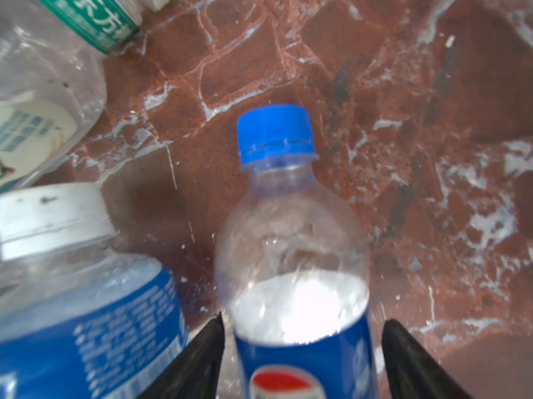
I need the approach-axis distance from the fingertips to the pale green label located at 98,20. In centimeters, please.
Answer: 4.5
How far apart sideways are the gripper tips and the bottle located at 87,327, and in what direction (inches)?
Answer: left: 2.7
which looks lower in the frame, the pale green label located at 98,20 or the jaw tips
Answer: the jaw tips
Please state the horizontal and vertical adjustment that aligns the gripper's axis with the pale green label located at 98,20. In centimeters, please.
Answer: left: 7.5, up: 10.7
